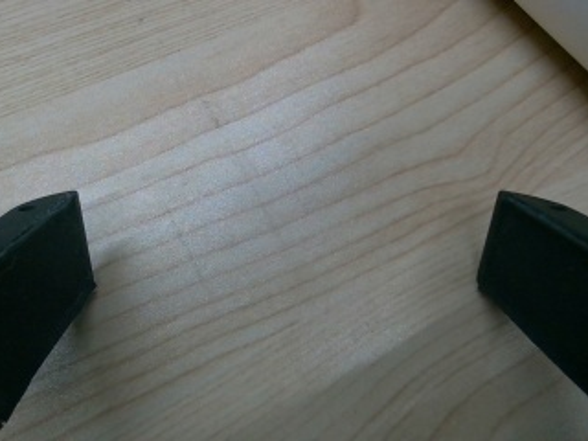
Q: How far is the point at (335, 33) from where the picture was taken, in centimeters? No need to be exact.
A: Looks like 13 centimeters.
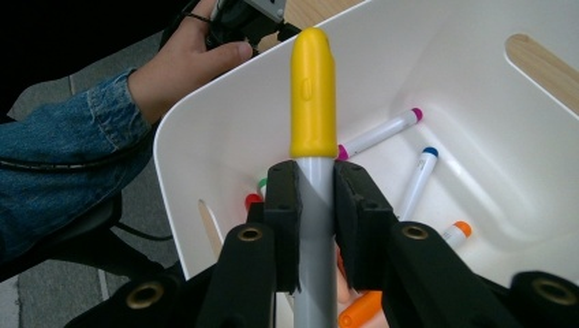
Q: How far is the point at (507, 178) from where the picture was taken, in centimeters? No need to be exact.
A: Looks like 26 centimeters.
